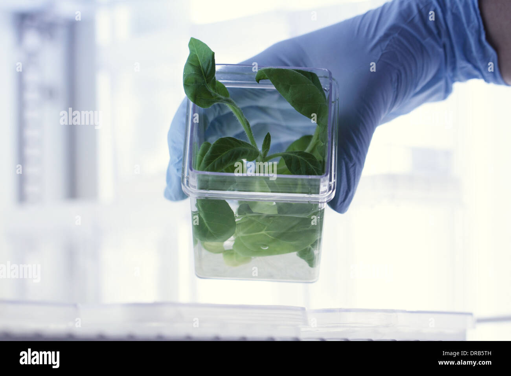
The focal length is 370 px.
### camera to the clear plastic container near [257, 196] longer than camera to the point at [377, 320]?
no

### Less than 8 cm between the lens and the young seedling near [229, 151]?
no

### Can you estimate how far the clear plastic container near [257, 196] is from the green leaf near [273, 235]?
Estimated: 24 mm.

